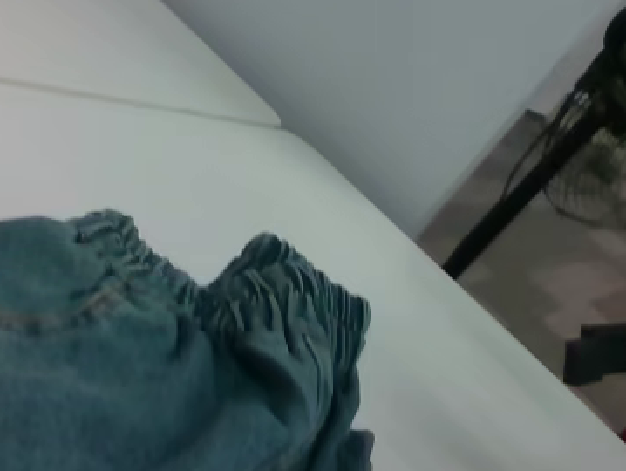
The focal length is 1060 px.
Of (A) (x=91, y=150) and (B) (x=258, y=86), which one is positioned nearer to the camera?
(A) (x=91, y=150)

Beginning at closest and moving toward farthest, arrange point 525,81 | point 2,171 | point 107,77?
point 2,171
point 107,77
point 525,81

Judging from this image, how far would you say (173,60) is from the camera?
0.870m

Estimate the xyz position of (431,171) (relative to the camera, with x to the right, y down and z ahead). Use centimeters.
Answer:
(10.6, -5.7, 94.7)

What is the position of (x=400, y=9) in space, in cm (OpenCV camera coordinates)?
(7.8, -20.2, 94.2)

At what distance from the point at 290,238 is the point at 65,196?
203 millimetres

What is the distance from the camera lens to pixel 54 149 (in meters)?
0.579

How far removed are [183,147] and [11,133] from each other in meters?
0.175

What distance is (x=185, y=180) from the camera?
668 millimetres

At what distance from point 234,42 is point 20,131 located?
0.468m

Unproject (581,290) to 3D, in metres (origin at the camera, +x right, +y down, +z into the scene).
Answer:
(0.844, 0.172, 3.381)

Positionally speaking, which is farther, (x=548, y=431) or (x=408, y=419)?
(x=548, y=431)

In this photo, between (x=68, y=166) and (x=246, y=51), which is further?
(x=246, y=51)

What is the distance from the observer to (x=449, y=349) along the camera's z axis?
734 millimetres

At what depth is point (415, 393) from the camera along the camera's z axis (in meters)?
0.632

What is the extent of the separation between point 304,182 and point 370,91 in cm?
16.8

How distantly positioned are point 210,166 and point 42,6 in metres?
0.180

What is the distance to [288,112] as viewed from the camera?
0.992 metres

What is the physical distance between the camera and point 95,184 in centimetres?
57.5

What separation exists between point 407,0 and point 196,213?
39.4 cm

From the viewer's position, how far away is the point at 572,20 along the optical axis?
0.892m

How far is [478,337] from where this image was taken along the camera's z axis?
796 mm

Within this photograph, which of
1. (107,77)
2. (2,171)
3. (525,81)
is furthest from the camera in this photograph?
(525,81)
